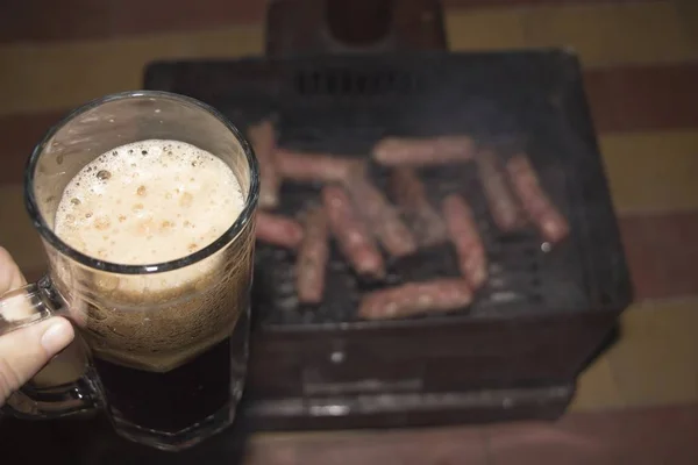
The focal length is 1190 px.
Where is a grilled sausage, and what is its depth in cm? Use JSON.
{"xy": [424, 150], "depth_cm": 91.4}
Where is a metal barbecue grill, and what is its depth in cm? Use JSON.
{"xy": [522, 270], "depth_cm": 90.1}
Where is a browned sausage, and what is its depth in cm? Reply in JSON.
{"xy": [415, 299], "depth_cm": 83.7}
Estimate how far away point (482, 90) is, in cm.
92.7
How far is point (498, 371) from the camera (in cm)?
86.2
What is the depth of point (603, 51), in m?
1.096
